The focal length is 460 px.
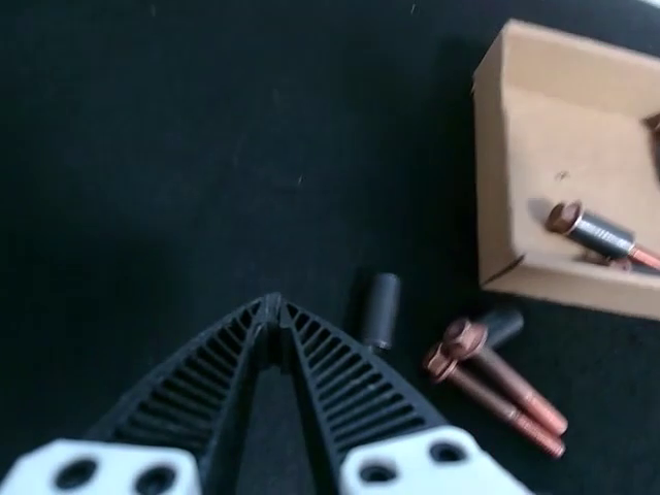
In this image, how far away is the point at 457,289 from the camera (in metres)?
0.23

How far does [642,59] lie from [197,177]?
0.27 metres

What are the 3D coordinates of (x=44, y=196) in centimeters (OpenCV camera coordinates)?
(-13.9, -2.4, 22.9)

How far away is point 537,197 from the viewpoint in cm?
26.0

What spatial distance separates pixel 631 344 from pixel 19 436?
10.60 inches

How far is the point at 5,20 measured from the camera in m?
0.29

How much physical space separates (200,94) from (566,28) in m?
0.27

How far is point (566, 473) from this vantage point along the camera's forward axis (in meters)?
0.20

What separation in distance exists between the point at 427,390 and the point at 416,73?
201mm

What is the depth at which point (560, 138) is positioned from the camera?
286 mm

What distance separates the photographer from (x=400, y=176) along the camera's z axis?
0.26 meters

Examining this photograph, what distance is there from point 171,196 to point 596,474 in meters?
0.23

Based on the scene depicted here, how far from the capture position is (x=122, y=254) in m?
0.22

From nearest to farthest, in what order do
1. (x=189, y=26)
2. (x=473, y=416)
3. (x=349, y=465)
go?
(x=349, y=465) → (x=473, y=416) → (x=189, y=26)

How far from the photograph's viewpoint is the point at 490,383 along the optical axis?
0.21 meters

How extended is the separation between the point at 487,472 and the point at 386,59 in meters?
0.28

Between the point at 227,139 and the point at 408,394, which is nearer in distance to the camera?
the point at 408,394

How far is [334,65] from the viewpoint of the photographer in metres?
0.30

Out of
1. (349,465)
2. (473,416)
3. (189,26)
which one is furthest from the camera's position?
(189,26)

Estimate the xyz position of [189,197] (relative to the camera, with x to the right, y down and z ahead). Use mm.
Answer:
(-72, -24, 238)

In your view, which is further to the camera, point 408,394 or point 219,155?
point 219,155

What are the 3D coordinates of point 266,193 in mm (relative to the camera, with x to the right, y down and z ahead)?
(-33, -27, 244)

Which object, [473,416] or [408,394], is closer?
[408,394]
